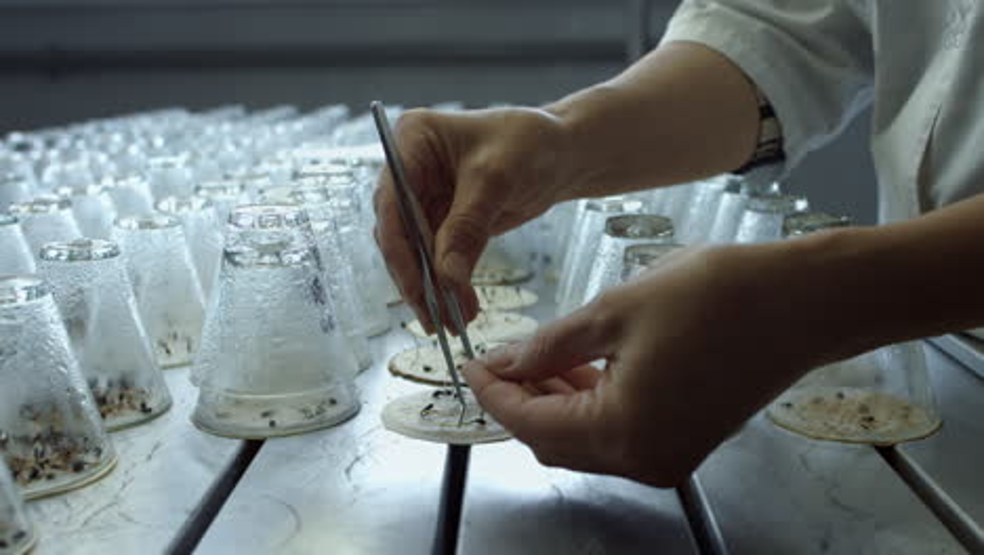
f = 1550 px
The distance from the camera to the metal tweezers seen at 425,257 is 68.3 cm.
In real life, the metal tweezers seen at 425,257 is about 14.5 cm long.
